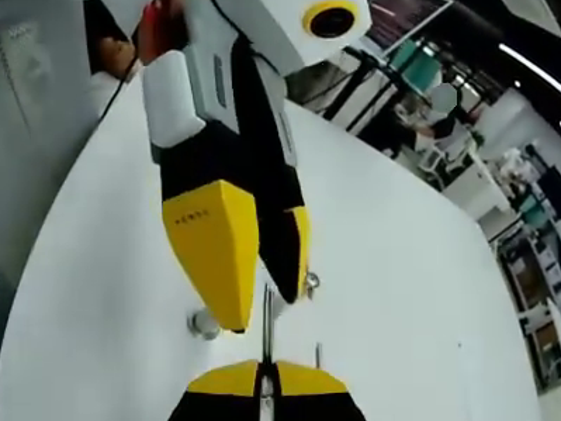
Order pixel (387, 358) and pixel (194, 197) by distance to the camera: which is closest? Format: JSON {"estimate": "pixel (194, 197)"}
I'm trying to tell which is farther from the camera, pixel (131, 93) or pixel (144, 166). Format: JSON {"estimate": "pixel (131, 93)"}
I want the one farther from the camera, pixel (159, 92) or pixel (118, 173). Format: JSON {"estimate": "pixel (118, 173)"}
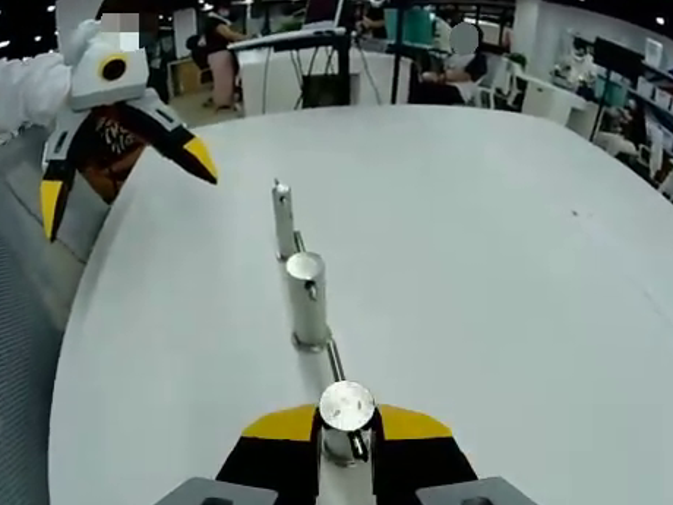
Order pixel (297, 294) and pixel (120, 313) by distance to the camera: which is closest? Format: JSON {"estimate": "pixel (297, 294)"}
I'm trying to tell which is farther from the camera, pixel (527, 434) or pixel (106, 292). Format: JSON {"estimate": "pixel (106, 292)"}
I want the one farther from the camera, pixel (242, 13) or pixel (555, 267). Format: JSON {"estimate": "pixel (242, 13)"}
